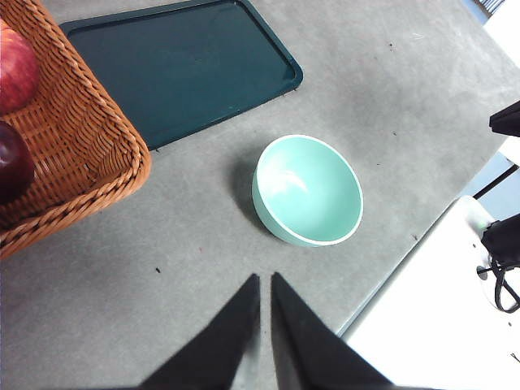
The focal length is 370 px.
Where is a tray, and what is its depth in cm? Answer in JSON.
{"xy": [178, 66], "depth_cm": 42.6}
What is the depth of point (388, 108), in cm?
56.5
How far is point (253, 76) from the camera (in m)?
0.470
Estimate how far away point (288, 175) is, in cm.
43.1
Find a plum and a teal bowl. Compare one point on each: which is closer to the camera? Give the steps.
Plum: pixel (12, 160), depth ≈ 25.4 cm
Teal bowl: pixel (309, 189), depth ≈ 42.8 cm
Depths: 25.4 < 42.8
Closer: plum
